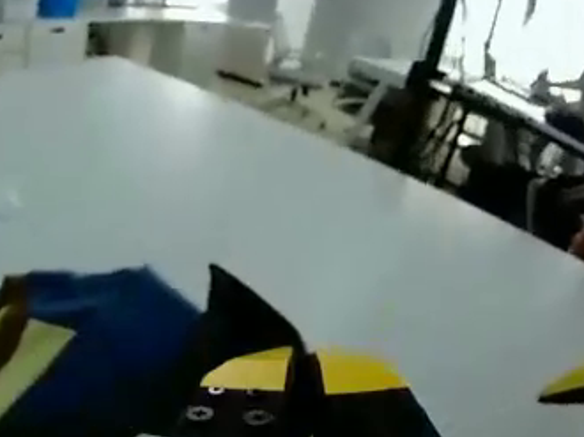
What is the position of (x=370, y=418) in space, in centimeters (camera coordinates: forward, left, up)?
(7.6, -1.8, -4.6)

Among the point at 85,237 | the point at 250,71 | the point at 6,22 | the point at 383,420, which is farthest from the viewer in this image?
the point at 250,71

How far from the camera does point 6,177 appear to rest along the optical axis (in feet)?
1.004

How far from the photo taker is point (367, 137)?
2.071 meters

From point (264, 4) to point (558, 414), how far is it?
4039 mm

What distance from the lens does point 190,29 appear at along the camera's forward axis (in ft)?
8.225

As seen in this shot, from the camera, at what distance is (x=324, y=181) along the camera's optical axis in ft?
1.458

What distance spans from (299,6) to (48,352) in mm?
4201

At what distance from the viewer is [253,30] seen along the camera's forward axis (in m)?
2.887

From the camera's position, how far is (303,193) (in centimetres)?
41.0

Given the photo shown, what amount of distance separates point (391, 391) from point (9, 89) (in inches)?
29.45

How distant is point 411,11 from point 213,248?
165.44 inches

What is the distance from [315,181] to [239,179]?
92 millimetres

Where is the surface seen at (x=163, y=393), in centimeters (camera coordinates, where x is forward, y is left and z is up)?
(17.7, 6.8, -9.4)

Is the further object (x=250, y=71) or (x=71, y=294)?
(x=250, y=71)

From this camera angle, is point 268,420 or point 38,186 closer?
point 268,420

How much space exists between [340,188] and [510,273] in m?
0.219

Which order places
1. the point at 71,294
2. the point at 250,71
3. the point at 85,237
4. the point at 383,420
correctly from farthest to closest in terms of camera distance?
the point at 250,71 > the point at 85,237 > the point at 71,294 > the point at 383,420

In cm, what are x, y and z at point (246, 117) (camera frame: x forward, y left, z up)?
(59.0, 7.4, 16.3)

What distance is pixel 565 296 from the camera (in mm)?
324

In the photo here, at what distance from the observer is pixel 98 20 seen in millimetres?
1879

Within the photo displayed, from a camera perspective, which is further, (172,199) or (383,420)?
(172,199)

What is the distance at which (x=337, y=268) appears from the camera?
0.309m
